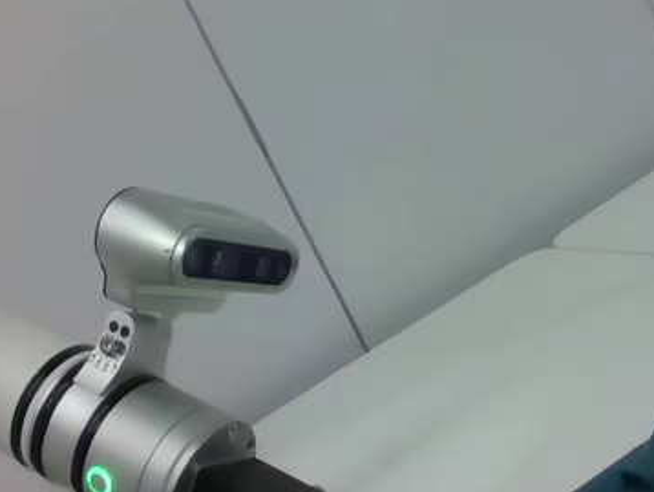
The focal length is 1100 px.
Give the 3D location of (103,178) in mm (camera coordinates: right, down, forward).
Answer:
(-172, -52, 867)

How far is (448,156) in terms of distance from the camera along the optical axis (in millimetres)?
958

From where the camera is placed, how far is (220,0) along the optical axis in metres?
0.880

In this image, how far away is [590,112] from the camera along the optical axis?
0.995 meters

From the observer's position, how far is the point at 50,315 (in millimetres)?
866

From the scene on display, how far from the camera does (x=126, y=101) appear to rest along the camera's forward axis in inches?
34.03

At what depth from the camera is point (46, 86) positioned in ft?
2.769

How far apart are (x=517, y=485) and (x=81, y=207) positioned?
42.9 cm

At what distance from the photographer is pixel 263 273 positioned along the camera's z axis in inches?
19.54

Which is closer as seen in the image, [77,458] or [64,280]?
[77,458]

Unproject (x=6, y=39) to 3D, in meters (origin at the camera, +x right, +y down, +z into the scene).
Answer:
(-0.235, -0.152, 0.830)

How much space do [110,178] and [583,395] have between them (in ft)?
1.354

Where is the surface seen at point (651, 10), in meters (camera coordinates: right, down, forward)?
(0.296, -0.215, 0.999)

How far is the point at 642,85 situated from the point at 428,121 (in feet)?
0.706

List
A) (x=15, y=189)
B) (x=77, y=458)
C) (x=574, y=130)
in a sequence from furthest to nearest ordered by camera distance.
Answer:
(x=574, y=130), (x=15, y=189), (x=77, y=458)

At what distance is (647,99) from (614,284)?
29.5 cm

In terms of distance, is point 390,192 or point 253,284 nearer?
point 253,284

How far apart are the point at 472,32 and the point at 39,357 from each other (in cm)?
57.1

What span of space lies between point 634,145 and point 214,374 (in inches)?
17.20

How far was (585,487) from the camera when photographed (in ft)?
1.685

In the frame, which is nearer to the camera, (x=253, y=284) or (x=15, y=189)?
(x=253, y=284)

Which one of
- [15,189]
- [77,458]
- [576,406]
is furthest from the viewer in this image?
[15,189]

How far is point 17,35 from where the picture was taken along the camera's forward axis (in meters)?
0.832
